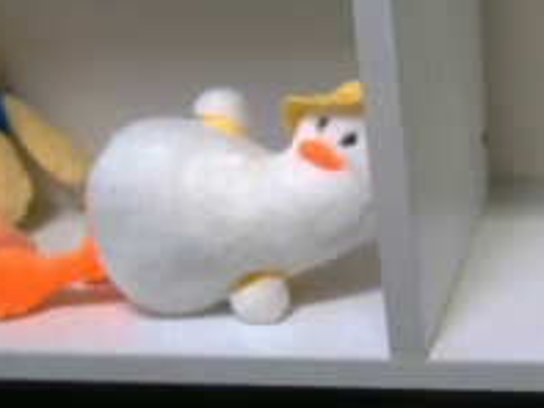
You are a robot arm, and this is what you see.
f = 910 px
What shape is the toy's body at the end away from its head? It is plump and rounded.
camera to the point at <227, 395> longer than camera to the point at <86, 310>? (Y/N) Y.
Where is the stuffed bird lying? on a shelf
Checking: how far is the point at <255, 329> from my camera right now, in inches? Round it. Maybe 14 inches.
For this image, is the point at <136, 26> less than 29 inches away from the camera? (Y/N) Y.
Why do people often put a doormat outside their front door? It lets people wipe dirt off their shoes before they come in.
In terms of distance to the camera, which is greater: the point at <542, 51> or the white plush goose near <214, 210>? The point at <542, 51>, I'd say.
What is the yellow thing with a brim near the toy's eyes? a hat
